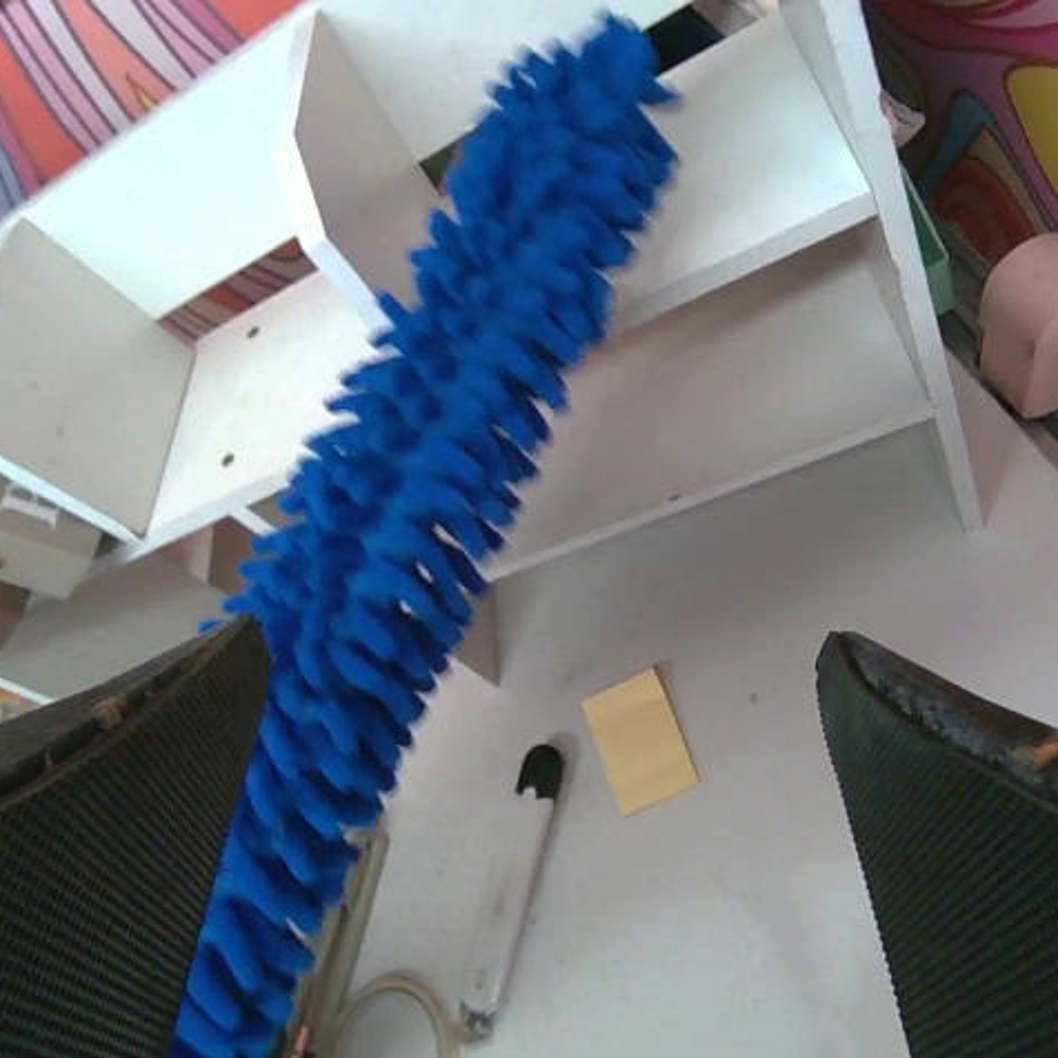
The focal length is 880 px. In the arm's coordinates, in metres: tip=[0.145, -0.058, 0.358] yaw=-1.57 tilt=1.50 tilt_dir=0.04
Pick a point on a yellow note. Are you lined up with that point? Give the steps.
Yellow note: pixel (645, 754)
Going straight down, the gripper lands at: (920, 967)
Offset right in the image ≈ -0.128 m
Offset up in the image ≈ 0.124 m
Image right, in the arm's axes = (cos(yaw), sin(yaw)) = (cos(-1.57), sin(-1.57)) = (0.001, -1.000)
Image up, in the arm's axes = (-sin(yaw), cos(yaw)) = (1.000, 0.001)
Move = offset right × image right + offset up × image up = -0.128 × (0.001, -1.000) + 0.124 × (1.000, 0.001) = (0.124, 0.128) m
Target = tip + move = (0.145, -0.058) + (0.124, 0.128) = (0.269, 0.070) m
Length of the move = √(0.124² + 0.128²) = 0.178 m
Lined up (within 0.02 m)? 0.178 ≥ 0.02, so no
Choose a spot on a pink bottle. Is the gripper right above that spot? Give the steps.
Pink bottle: pixel (1054, 312)
Going straight down, the gripper lands at: (920, 967)
Offset right in the image ≈ 0.147 m
Offset up in the image ≈ 0.296 m
Image right, in the arm's axes = (cos(yaw), sin(yaw)) = (cos(-1.57), sin(-1.57)) = (0.001, -1.000)
Image up, in the arm's axes = (-sin(yaw), cos(yaw)) = (1.000, 0.001)
Move = offset right × image right + offset up × image up = 0.147 × (0.001, -1.000) + 0.296 × (1.000, 0.001) = (0.296, -0.147) m
Target = tip + move = (0.145, -0.058) + (0.296, -0.147) = (0.441, -0.205) m
Length of the move = √(0.296² + (-0.147)²) = 0.330 m
Lined up (within 0.02 m)? 0.330 ≥ 0.02, so no
